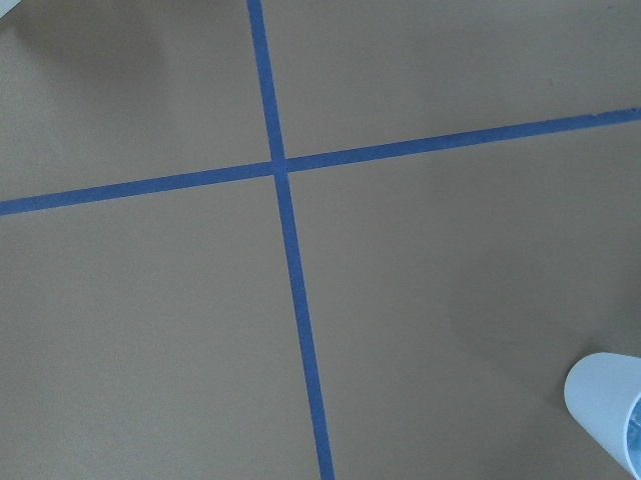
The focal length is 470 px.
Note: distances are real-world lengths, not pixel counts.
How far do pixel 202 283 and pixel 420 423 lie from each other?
188 millimetres

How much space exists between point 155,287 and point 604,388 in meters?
0.305

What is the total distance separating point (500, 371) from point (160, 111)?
0.309m

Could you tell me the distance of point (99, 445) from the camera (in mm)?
334

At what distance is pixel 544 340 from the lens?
34.2 centimetres

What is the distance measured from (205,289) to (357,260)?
11.1 cm

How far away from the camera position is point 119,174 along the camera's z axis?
33.1cm

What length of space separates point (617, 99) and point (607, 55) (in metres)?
0.033

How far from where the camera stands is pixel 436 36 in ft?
1.101

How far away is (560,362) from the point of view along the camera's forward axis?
1.123 feet

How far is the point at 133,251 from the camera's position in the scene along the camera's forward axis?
332 mm

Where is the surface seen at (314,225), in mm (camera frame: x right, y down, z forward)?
(-4, -12, 336)

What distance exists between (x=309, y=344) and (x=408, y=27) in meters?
0.240

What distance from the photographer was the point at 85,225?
0.331 meters

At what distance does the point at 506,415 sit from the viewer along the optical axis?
34.2 cm

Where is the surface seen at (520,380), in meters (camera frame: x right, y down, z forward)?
(0.146, 0.101, 0.342)

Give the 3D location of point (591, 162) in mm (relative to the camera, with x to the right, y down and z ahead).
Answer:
(198, -59, 340)

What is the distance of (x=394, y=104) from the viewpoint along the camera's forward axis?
336 mm
